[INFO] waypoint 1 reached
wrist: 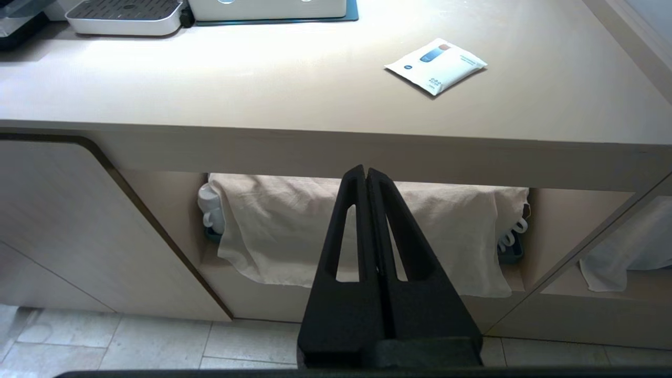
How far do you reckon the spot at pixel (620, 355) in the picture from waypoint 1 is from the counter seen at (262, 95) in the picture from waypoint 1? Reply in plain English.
The distance is about 1338 millimeters.

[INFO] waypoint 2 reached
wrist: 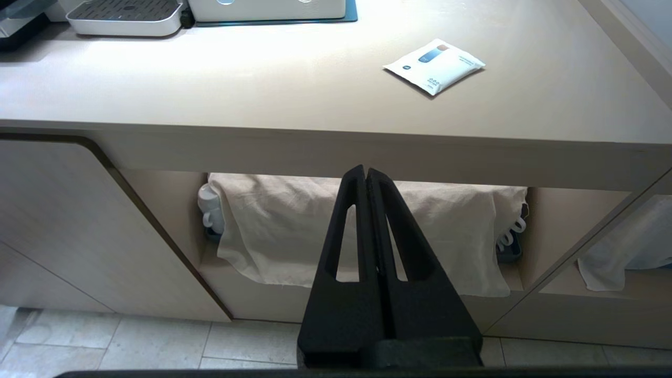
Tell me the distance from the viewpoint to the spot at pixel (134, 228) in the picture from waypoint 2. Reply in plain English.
Estimated at 672 millimeters.

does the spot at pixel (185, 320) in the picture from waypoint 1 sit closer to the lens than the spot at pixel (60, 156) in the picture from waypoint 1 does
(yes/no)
no

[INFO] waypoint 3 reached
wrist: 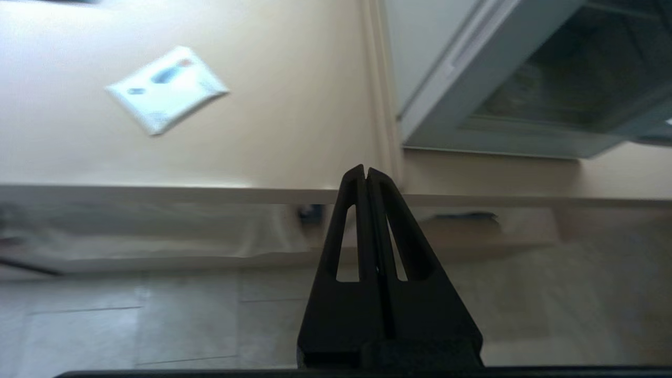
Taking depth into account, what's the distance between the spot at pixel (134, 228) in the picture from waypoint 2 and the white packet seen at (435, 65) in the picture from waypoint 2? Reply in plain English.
About 621 millimeters apart.

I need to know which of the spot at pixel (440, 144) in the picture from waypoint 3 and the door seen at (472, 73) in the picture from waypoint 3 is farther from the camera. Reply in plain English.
I'd go with the spot at pixel (440, 144) in the picture from waypoint 3.

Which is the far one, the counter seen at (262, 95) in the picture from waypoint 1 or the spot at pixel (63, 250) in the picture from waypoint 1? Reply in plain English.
The farther one is the spot at pixel (63, 250) in the picture from waypoint 1.

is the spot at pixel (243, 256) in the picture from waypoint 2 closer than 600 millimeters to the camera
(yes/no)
no

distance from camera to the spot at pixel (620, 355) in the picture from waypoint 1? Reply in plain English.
Its depth is about 1095 millimeters.

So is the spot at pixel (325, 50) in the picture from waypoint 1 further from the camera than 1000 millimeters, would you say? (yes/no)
no

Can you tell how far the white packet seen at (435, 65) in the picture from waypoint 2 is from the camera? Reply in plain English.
516 millimeters, roughly.

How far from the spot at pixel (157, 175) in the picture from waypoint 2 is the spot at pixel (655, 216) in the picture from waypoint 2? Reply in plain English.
Just about 1001 millimeters.

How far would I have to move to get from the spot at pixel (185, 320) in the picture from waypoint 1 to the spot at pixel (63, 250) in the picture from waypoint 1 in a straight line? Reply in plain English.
About 511 millimeters, straight-line.

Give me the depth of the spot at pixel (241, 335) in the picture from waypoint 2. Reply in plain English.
1150 millimeters from the camera.

